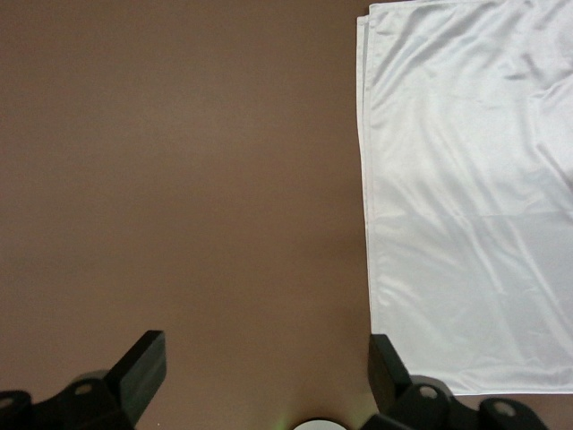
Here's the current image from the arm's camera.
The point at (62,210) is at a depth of 62cm.
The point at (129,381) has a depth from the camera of 12cm.
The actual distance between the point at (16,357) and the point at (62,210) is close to 33cm.
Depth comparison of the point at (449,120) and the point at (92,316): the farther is the point at (92,316).
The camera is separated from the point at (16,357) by 69cm.
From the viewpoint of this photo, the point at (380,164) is 58cm away.
